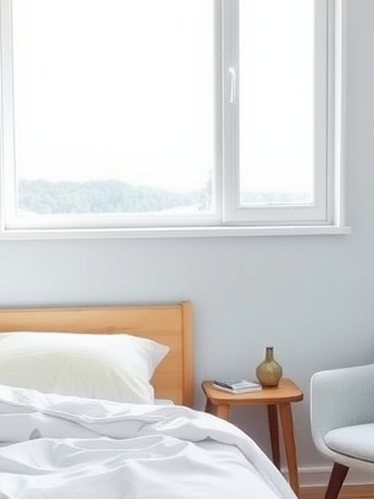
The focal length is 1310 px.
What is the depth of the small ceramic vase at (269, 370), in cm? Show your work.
Endpoints: (269, 346), (269, 388)
Real size ~ 14.7 cm
Size in the image = 388 - 346 = 42 px
Distance = focal length * real size / size in the image = 1310 * 14.7 / 42 = 458.5 cm
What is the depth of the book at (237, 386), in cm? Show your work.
Endpoints: (214, 387), (260, 385)
Real size ~ 16.3 cm
Size in the image = sqrt((260 - 214)**2 + (387 - 385)**2) = 46 px
Distance = focal length * real size / size in the image = 1310 * 16.3 / 46 = 464.2 cm
